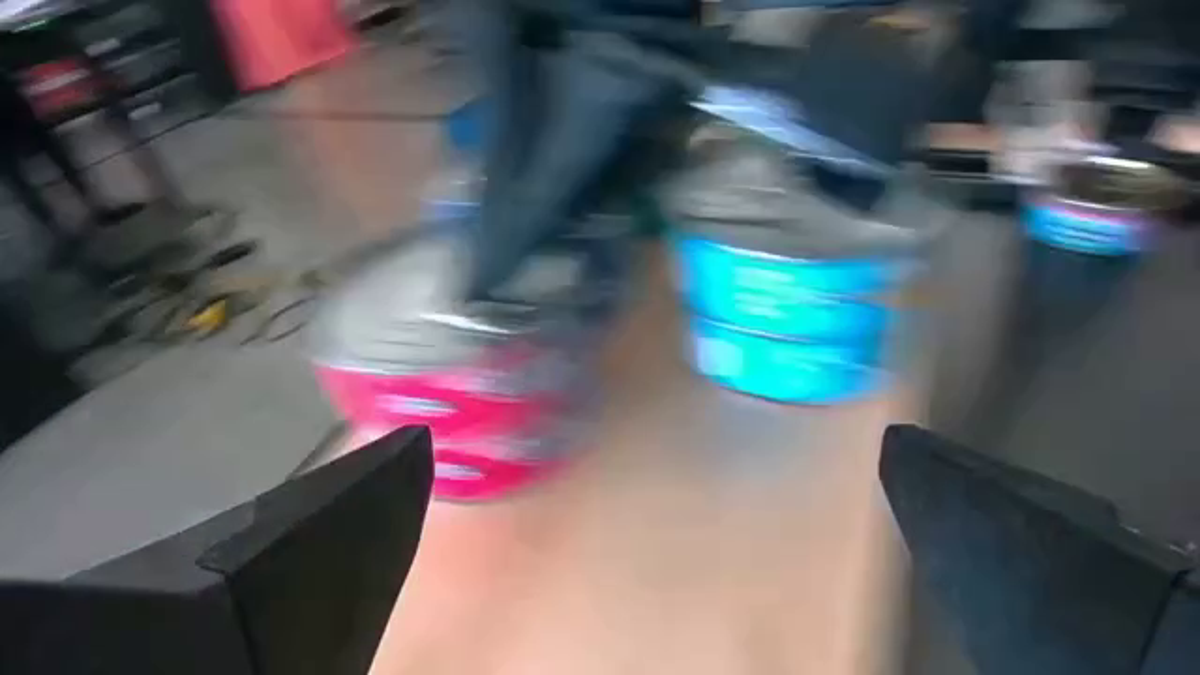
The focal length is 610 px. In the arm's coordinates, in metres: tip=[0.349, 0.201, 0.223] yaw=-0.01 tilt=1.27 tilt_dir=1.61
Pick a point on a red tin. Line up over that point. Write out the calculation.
Red tin: pixel (469, 404)
Going straight down, the gripper lands at: (695, 651)
Offset right in the image ~ -0.057 m
Offset up in the image ~ 0.057 m
Image right, in the arm's axes = (cos(yaw), sin(yaw)) = (cos(-0.01), sin(-0.01)) = (1.000, -0.010)
Image up, in the arm's axes = (-sin(yaw), cos(yaw)) = (0.010, 1.000)
Move = offset right * image right + offset up * image up = -0.057 * (1.000, -0.010) + 0.057 * (0.010, 1.000) = (-0.056, 0.058) m
Target = tip + move = (0.349, 0.201) + (-0.056, 0.058) = (0.293, 0.259) m
Length of the move = sqrt((-0.056)**2 + 0.058**2) = 0.081 m
Lined up already (within 0.02 m)? 0.081 >= 0.02, so no
